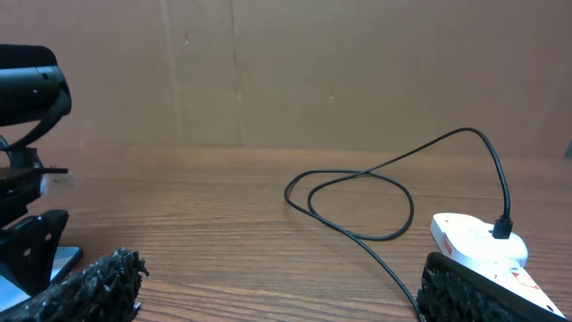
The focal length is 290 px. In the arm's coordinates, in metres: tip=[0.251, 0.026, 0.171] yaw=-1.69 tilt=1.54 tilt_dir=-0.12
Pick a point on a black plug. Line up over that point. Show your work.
Black plug: at (503, 224)
Where the gripper would land: below the picture
Offset right in the picture ≈ 0.209 m
Offset up in the picture ≈ 0.154 m
Picture right, in the arm's axes = (cos(yaw), sin(yaw)) = (cos(-1.69), sin(-1.69)) = (-0.119, -0.993)
Picture up, in the arm's axes = (-sin(yaw), cos(yaw)) = (0.993, -0.119)
Move = offset right × picture right + offset up × picture up = 0.209 × (-0.119, -0.993) + 0.154 × (0.993, -0.119) = (0.128, -0.226) m
Target = tip + move = (0.251, 0.026) + (0.128, -0.226) = (0.379, -0.200) m
Length of the move = √(0.128² + (-0.226)²) = 0.260 m
Lined up before the move (within 0.02 m)? 0.260 ≥ 0.02, so no
